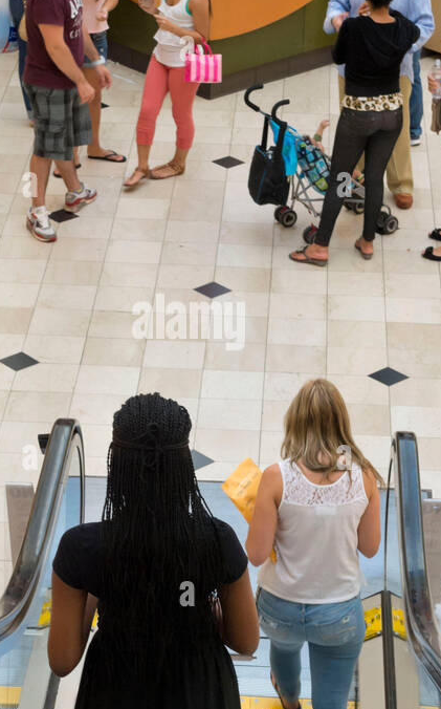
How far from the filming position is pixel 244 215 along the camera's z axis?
28.1ft

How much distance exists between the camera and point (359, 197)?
8502 millimetres

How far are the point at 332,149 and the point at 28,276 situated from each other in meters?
1.66

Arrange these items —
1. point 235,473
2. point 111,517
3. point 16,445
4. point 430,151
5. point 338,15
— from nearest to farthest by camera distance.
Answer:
point 111,517, point 235,473, point 16,445, point 338,15, point 430,151

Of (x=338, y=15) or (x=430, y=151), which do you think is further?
(x=430, y=151)

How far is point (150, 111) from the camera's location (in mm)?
8571

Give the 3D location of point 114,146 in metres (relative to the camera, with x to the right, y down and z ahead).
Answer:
(-0.62, -1.22, 9.32)

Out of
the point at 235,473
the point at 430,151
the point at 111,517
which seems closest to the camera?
the point at 111,517

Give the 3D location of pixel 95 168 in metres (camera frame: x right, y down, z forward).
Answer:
(-0.71, -1.06, 9.05)

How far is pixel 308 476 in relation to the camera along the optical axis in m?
4.10

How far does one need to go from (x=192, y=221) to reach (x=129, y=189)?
51cm

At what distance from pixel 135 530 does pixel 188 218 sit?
559cm

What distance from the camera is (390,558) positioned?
4896 mm

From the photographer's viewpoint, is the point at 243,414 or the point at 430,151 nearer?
the point at 243,414

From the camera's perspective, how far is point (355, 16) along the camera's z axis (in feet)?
24.5

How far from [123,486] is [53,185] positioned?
6013 millimetres

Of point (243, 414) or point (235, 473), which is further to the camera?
point (243, 414)

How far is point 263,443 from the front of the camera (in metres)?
6.61

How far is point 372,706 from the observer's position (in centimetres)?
478

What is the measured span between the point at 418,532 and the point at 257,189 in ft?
13.1

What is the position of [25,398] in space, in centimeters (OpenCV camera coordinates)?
(-85, 19, 692)

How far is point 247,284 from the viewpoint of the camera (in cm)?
790

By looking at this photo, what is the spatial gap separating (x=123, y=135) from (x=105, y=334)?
235 cm
